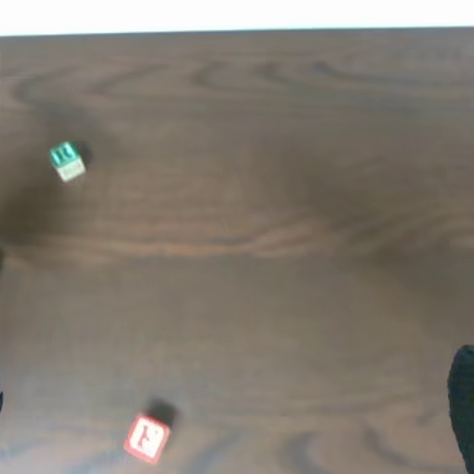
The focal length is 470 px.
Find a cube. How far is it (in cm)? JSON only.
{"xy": [148, 437], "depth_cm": 41.3}
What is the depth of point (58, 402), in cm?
45.3
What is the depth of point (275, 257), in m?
0.521
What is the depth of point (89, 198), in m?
0.551
